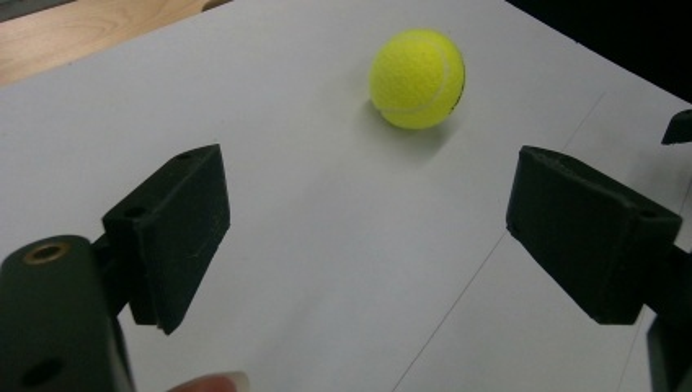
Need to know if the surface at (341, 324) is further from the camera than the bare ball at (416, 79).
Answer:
No
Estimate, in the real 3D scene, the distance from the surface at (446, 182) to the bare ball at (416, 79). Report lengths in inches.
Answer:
2.9
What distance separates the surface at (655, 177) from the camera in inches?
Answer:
11.3
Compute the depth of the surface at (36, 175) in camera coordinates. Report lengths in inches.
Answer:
7.9
